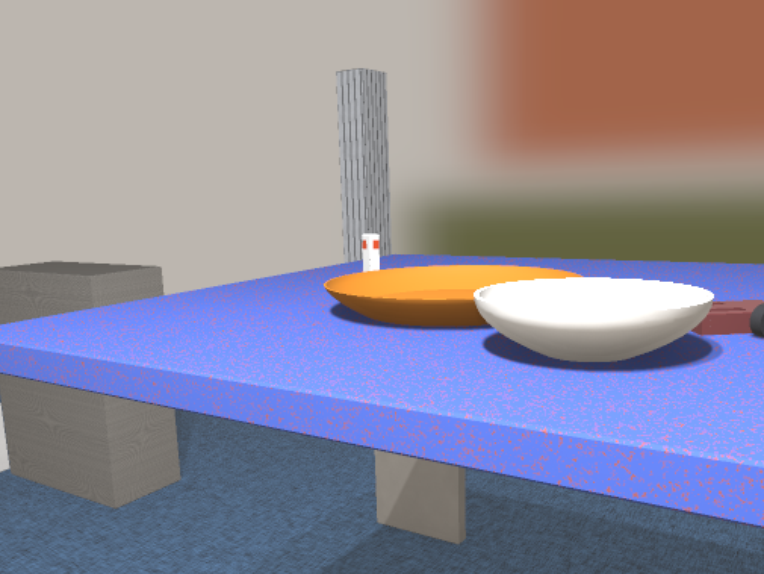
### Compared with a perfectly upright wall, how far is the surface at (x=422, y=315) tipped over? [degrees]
55

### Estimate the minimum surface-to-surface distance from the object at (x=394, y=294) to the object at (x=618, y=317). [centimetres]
0.9

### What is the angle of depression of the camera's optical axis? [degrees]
8

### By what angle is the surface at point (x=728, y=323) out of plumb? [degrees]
0

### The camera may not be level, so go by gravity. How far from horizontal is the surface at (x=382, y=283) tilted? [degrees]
38

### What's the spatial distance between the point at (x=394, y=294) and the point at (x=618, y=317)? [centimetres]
36.1

